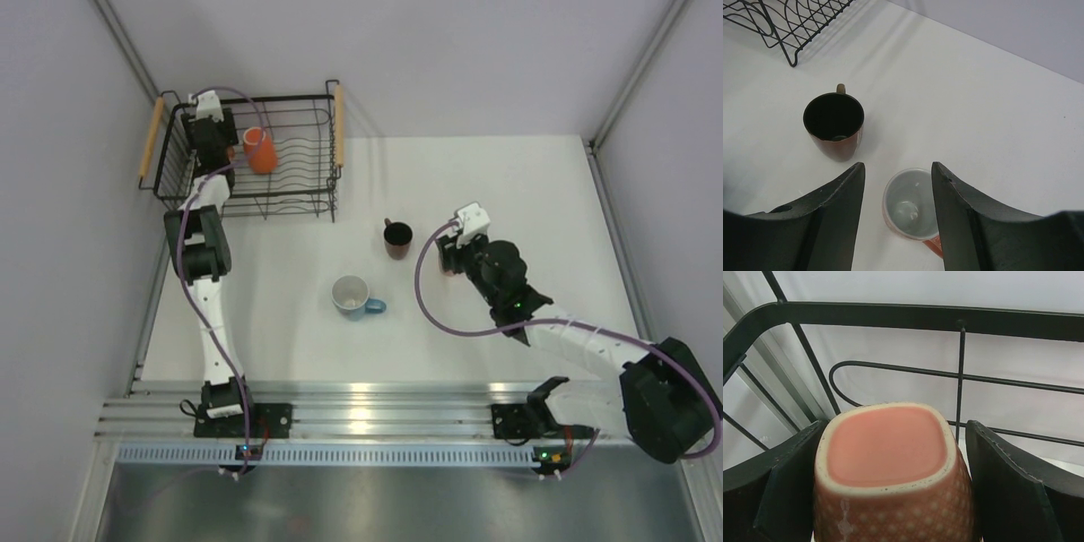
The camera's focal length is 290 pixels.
Find: distance between gripper tips and the salmon-pink mug near (x=890, y=510). Give it in centimetres. Roughly is fine. Just the number. 7
